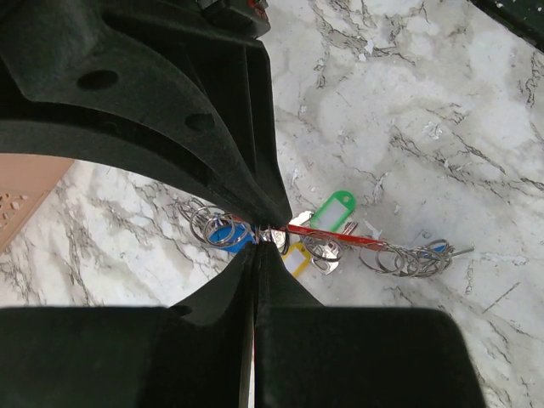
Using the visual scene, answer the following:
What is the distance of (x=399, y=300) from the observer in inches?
10.34

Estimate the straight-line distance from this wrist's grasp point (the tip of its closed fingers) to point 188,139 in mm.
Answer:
67

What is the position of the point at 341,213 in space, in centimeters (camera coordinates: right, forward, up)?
(5.7, 28.6, -0.4)

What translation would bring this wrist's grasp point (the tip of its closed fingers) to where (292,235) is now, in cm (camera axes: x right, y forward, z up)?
(2.3, 15.5, -0.6)

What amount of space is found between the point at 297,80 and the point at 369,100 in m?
0.07

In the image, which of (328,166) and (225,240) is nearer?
(328,166)

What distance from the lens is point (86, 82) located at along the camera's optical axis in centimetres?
6.4

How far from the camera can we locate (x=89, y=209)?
1.380 ft

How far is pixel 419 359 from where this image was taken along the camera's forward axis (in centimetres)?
3.1

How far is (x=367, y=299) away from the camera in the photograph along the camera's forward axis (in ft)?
0.90

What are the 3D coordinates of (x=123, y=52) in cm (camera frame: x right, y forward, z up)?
(-2.7, 6.0, 2.8)

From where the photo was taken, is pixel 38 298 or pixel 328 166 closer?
pixel 328 166

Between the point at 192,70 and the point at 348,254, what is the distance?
22.4 cm

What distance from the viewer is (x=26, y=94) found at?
2.41 inches

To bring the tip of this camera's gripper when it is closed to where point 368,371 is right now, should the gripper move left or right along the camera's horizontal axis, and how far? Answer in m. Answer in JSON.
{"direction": "right", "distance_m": 0.016}

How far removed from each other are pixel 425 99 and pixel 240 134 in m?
0.20

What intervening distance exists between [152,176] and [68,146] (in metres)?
0.03

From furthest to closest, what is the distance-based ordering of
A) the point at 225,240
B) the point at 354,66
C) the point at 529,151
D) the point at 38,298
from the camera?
the point at 38,298 > the point at 225,240 > the point at 354,66 > the point at 529,151

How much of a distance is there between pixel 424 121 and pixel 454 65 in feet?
0.16

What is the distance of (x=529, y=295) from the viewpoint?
0.23 meters

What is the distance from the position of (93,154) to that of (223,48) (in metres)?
0.05

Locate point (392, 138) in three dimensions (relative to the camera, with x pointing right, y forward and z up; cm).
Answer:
(9.8, 27.8, 5.8)

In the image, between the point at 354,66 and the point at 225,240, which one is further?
the point at 225,240

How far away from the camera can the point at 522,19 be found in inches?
9.78

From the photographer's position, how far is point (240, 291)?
91mm

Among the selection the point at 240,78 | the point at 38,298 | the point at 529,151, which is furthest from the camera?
the point at 38,298

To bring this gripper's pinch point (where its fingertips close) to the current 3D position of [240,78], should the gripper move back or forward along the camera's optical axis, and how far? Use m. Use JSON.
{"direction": "back", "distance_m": 0.026}
